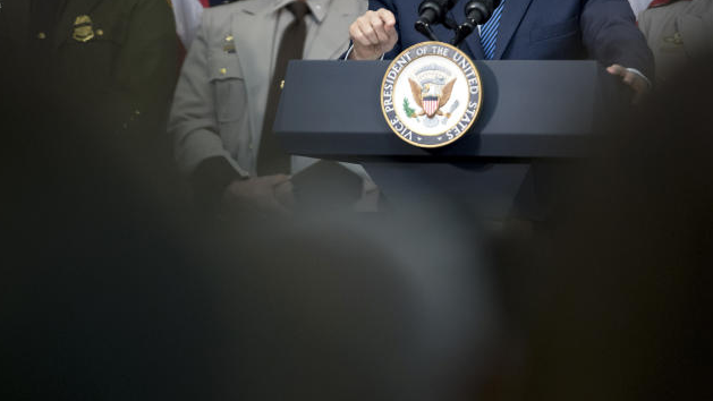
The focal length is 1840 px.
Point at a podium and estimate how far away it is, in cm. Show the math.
Position in the image: (468, 162)
Opposite edges: (278, 131), (628, 108)
Apparent size = sqrt((628 - 278)^2 + (131 - 108)^2) = 351 px
Real size ≈ 60.2 cm
Distance from the camera = focal length * real size / apparent size = 1840 * 60.2 / 351 = 315.6 cm
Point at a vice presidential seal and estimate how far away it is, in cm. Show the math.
Position in the image: (431, 94)
Opposite edges: (413, 144), (449, 44)
Apparent size = sqrt((449 - 413)^2 + (144 - 44)^2) = 106 px
Real size ≈ 17.9 cm
Distance from the camera = focal length * real size / apparent size = 1840 * 17.9 / 106 = 310.7 cm
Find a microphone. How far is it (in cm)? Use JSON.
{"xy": [481, 7], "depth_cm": 336.8}
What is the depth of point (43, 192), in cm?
171.9
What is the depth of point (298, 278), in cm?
178.0
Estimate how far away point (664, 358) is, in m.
1.757
